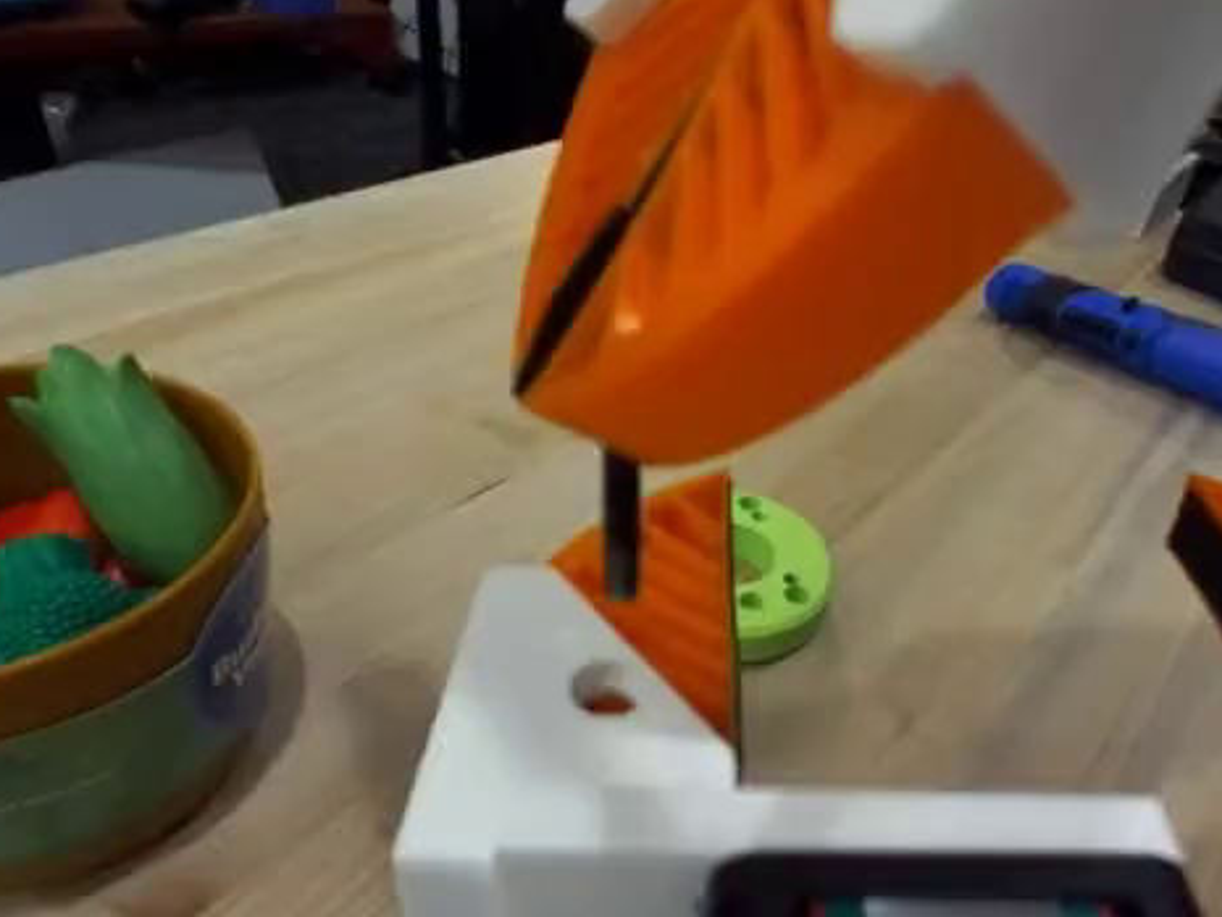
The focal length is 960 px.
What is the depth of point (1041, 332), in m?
0.617
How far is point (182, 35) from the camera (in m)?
1.053
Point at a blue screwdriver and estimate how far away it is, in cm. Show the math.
Pixel: (1162, 340)
Edge pixels: (1142, 378), (1166, 309)
Size in pixels = √((1166 − 1142)² + (378 − 309)²) = 73 px
True size ≈ 4.3 cm
Depth = focal length × true size / size in pixels = 960 × 4.3 / 73 = 56.5 cm
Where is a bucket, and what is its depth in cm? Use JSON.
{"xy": [82, 758], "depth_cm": 23.2}
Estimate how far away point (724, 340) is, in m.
0.089
